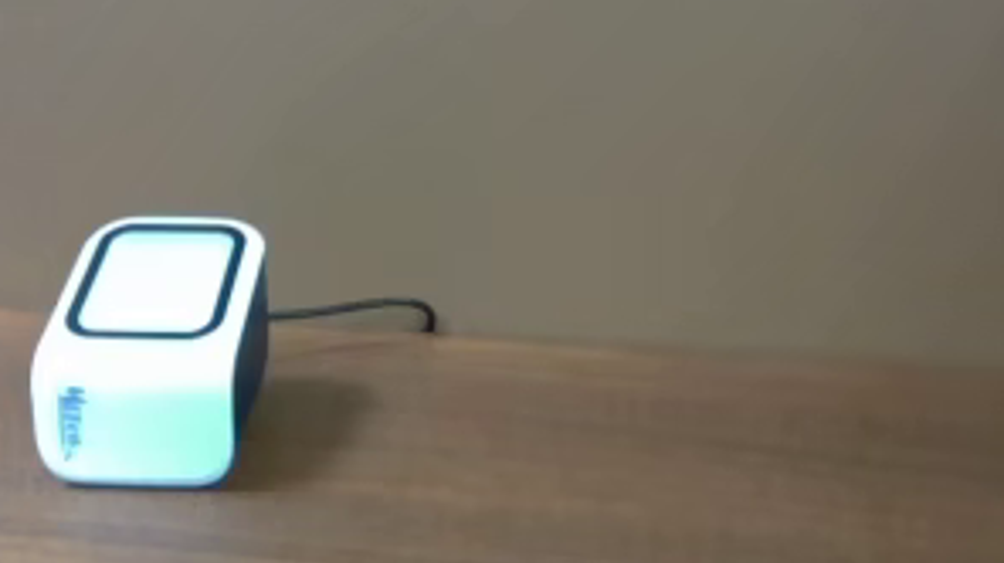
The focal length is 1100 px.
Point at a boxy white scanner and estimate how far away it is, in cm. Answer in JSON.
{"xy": [147, 361], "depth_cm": 47.8}
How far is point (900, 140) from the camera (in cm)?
57.5
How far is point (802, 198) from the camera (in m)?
0.595
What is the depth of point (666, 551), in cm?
45.7
